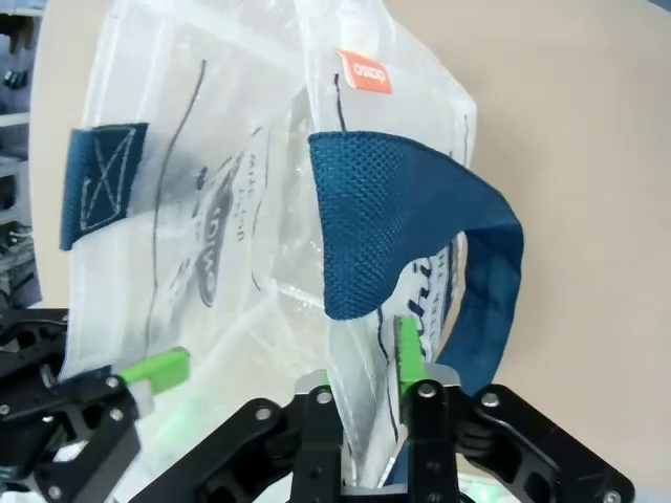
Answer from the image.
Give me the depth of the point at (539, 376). 36.7 cm, roughly.
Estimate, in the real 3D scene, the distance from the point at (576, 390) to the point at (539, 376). approx 5.2 cm
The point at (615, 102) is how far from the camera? That's 28.0 cm.
